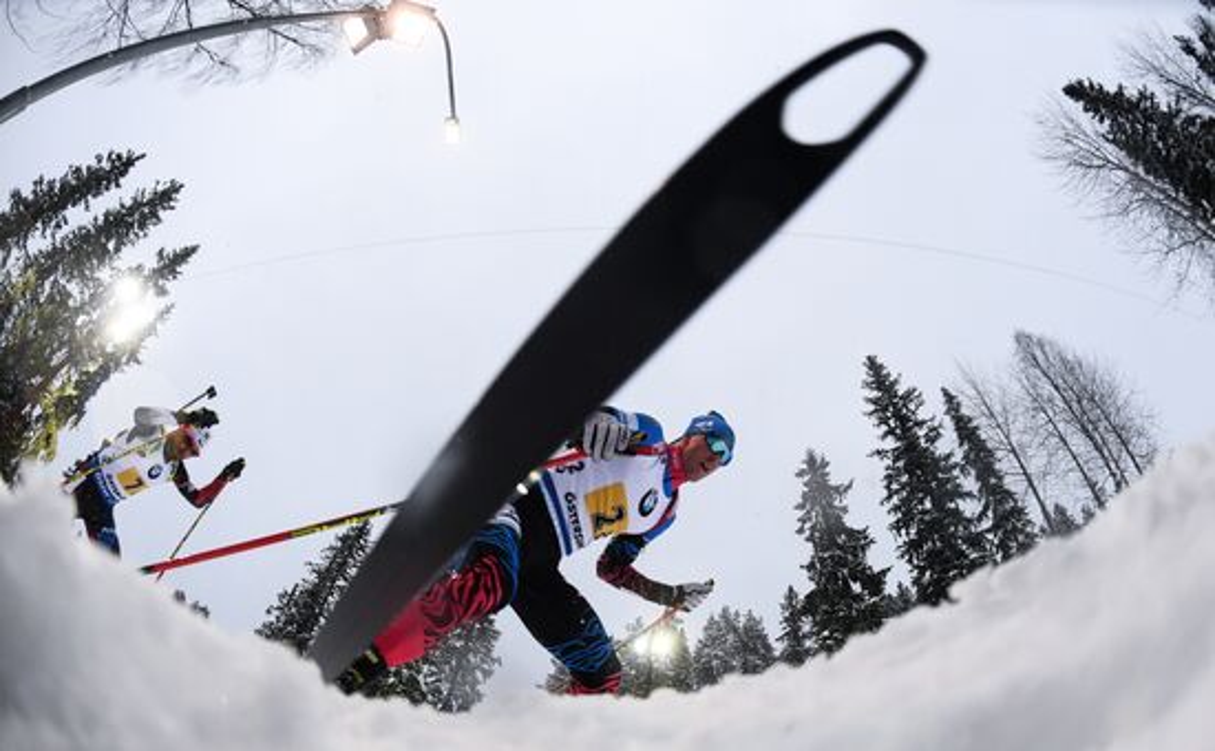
Query: What's the z-distance of the foreground ski at (595, 367) from the camera? In inches, please.
Result: Around 22.2 inches.
